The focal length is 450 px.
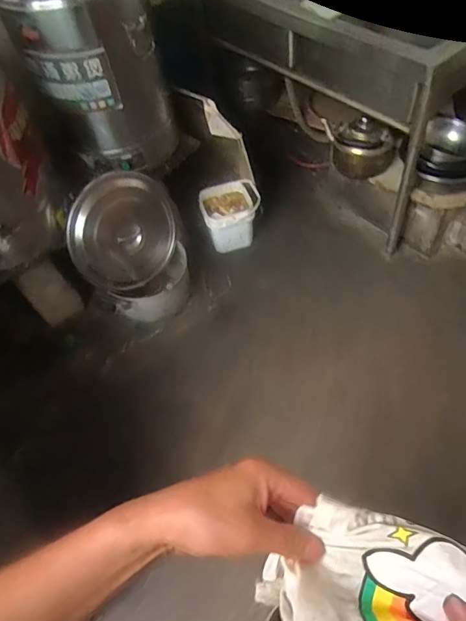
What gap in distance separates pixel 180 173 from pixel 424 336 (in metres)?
1.122

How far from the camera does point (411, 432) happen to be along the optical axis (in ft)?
4.746

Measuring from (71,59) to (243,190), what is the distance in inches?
31.62

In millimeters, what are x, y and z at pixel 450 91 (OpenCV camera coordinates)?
(803, -795, 1694)

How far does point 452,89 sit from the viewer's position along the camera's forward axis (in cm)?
169.0

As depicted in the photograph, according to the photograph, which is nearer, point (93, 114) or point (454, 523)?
point (454, 523)

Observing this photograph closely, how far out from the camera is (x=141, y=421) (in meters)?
1.633

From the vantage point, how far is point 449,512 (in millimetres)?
1313

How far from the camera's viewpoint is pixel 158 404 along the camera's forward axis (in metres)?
1.670

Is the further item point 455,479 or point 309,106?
point 309,106

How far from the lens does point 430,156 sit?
1660 millimetres

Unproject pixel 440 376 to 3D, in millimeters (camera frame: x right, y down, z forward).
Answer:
(711, 227, 1479)

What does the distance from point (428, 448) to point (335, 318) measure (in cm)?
56.8

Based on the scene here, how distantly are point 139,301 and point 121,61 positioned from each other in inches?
29.79

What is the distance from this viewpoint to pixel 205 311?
5.988 ft

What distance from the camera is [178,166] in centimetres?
180.5

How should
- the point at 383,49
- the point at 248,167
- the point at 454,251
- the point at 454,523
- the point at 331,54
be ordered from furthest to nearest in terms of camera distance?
the point at 248,167 > the point at 454,251 > the point at 331,54 > the point at 383,49 > the point at 454,523

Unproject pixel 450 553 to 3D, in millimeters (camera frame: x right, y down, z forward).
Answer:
(144, 162, 276)

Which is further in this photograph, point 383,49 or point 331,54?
point 331,54

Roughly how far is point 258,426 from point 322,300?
0.582m

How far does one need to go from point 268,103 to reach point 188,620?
7.099 feet

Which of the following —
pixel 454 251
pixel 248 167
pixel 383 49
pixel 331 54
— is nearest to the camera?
pixel 383 49

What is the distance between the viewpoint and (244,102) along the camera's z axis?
2.269 m
